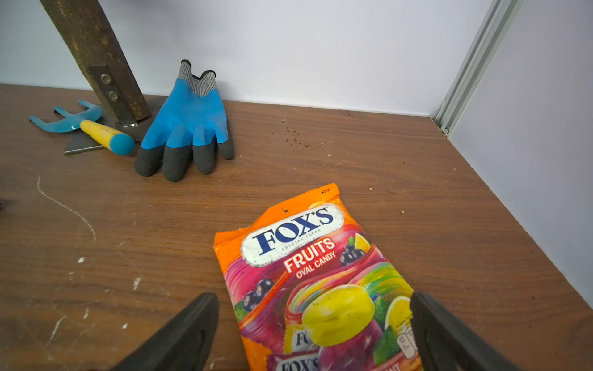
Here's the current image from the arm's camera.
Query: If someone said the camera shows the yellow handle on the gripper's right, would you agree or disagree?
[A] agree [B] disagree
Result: [B]
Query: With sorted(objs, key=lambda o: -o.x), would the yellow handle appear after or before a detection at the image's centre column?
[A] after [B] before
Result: [A]
